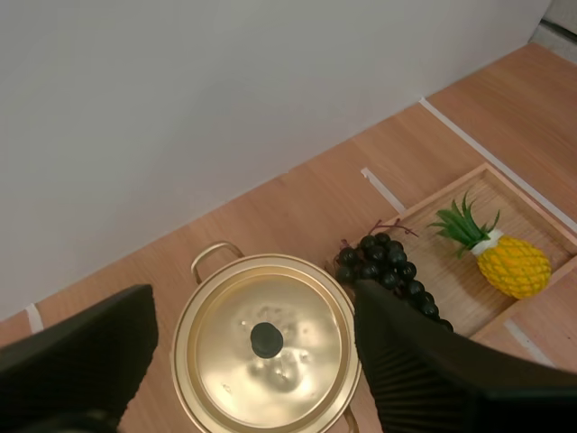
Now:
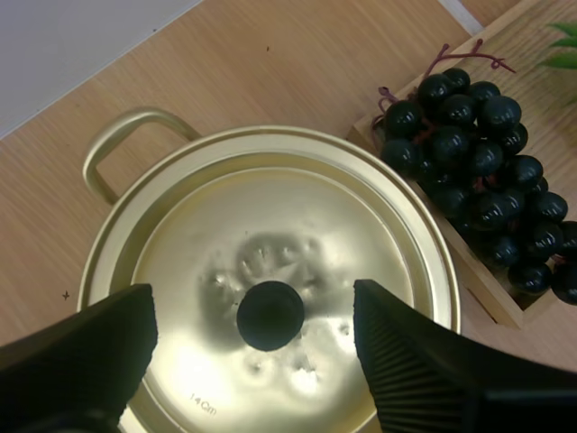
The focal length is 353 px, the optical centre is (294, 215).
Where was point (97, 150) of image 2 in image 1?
[198, 259]
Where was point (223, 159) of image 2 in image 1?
[253, 267]
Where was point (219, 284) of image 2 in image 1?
[243, 325]
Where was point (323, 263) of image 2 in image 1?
[296, 321]
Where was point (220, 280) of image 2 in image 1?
[243, 323]
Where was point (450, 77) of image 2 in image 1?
[377, 237]
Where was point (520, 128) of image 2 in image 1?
[411, 265]
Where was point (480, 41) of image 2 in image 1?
[398, 219]
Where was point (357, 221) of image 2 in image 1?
[315, 303]
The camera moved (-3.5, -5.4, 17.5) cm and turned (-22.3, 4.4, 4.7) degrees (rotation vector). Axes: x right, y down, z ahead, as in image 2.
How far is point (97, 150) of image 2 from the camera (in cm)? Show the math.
Match in image 1: (198, 259)
Lens distortion: small
With the camera's turn undone = (198, 259) rotated by (22.3, -4.4, -4.7) degrees = (164, 128)
Shift in x = 164 - 97 = 67 px
Pixels from centre = 164 - 294 = -130 px
Depth = (focal length * move right - pixels from centre * move ahead) / shift = (353 * (-3.5) - (-130) * 17.5) / 67 = (-1235.5 - (-2275)) / 67 = 1039.5 / 67 = 15.5 cm
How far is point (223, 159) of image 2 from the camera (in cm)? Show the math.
Match in image 1: (253, 267)
Lens distortion: small
With the camera's turn undone = (253, 267) rotated by (22.3, -4.4, -4.7) degrees = (223, 132)
Shift in y = 132 - 159 = -27 px
Pixels from centre = 132 - 215 = -83 px
Depth = (focal length * move down - pixels from centre * move ahead) / shift = (353 * (-5.4) - (-83) * 17.5) / (-27) = (-1906.2 - (-1452.5)) / (-27) = -453.7 / (-27) = 16.8 cm
